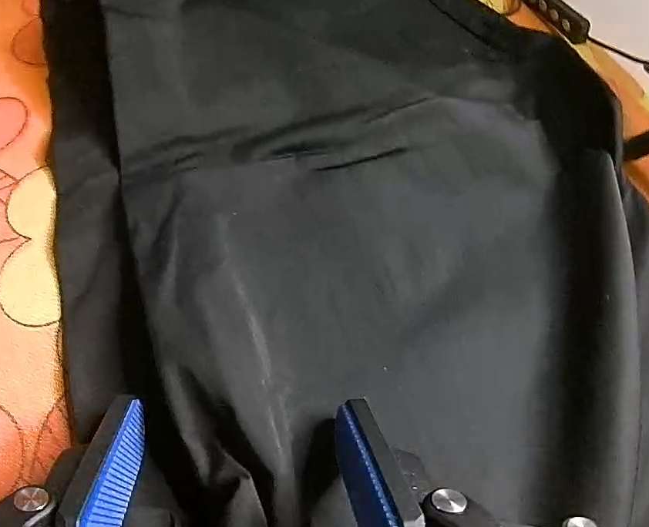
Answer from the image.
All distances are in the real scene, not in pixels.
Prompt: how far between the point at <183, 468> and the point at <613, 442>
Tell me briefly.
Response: roughly 5.7 inches

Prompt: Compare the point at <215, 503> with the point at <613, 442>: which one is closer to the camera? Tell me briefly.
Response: The point at <215, 503> is nearer the lens.

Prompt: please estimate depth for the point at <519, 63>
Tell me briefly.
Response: 9.0 inches, roughly.

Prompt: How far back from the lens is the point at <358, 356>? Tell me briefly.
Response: It's about 5.6 inches away.

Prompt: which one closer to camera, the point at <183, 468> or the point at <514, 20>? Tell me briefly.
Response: I'd say the point at <183, 468>.

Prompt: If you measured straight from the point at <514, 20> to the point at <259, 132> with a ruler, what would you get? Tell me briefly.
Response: Close to 9.5 inches.

